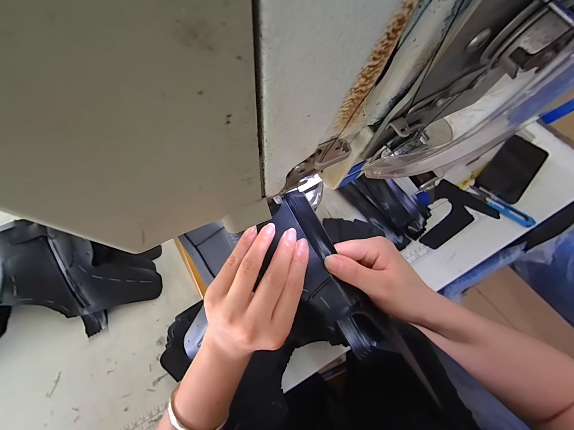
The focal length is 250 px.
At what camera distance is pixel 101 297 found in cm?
37.6

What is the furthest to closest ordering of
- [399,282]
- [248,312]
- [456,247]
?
[456,247] > [399,282] > [248,312]

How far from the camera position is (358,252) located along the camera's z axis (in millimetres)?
234

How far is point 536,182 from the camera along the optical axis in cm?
46.3

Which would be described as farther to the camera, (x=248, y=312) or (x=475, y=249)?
(x=475, y=249)

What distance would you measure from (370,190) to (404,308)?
0.841 feet

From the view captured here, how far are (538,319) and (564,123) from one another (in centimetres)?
50.6

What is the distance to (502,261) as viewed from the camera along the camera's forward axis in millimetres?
585

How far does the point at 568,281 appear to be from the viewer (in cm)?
62.3

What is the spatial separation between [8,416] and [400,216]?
0.630m

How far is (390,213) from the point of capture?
427 millimetres

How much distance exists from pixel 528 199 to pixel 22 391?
849mm

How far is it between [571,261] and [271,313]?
32.16 inches

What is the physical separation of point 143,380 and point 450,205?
567 millimetres

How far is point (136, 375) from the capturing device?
0.348 meters

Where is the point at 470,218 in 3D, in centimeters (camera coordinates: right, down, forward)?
(32.9, 0.6, 44.4)

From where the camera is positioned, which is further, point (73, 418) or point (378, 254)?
point (73, 418)

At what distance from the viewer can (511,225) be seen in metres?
0.434

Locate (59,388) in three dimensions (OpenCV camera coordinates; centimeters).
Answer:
(-31.6, 24.1, 34.4)

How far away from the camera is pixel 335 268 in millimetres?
225

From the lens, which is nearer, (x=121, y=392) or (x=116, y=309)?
(x=121, y=392)

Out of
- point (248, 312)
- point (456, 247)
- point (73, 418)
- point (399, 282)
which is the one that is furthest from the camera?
point (456, 247)

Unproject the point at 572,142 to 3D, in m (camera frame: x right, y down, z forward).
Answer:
(0.574, -0.145, 0.497)
